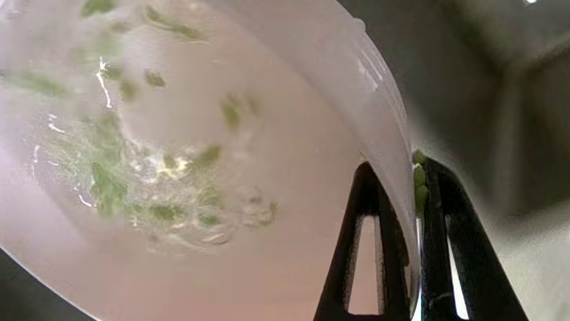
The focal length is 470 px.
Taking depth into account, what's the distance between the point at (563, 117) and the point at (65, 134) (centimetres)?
33.5 cm

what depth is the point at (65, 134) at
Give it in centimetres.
18.2 cm

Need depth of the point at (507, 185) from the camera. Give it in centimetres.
30.5 cm

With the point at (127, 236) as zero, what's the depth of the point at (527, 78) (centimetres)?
20.1 cm

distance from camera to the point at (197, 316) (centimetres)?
18.6 cm

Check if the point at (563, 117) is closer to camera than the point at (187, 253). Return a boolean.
false

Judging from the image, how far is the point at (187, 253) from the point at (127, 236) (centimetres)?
2.4 cm

